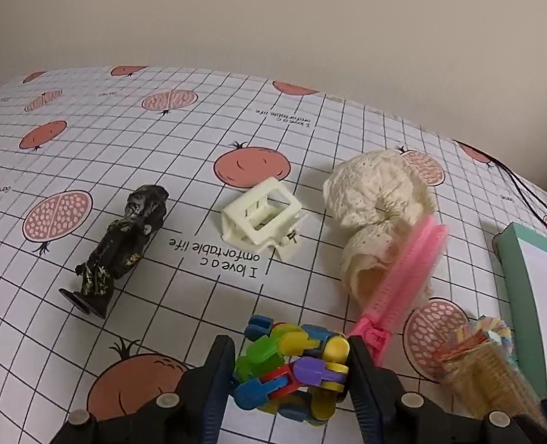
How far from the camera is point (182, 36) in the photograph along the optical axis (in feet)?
1.42

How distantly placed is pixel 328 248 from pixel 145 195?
5.48 inches

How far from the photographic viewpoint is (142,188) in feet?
0.66

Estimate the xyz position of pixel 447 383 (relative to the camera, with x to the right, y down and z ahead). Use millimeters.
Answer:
(112, 99, 150)

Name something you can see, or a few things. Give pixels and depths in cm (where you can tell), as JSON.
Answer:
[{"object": "counter", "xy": [40, 203], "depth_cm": 22.6}, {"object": "dark figurine", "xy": [120, 248], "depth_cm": 17.0}, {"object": "lace scrunchie", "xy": [377, 203]}, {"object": "pink comb clip", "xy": [407, 282], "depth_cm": 16.6}]

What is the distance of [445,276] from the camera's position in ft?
0.73

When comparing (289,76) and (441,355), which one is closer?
(441,355)

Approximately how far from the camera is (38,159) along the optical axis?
27.0cm

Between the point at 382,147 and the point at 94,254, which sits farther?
the point at 382,147

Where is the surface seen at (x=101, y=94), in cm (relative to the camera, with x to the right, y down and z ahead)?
(-25.7, -20.2, 37.9)

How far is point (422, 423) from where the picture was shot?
0.190ft

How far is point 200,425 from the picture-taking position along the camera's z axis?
0.215 feet

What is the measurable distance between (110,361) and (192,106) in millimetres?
307

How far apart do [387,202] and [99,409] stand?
246 millimetres

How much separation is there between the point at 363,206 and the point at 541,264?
25.6cm

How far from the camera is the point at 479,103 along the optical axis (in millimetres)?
386

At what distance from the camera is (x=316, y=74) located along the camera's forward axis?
0.43m

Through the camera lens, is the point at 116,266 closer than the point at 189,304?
Yes
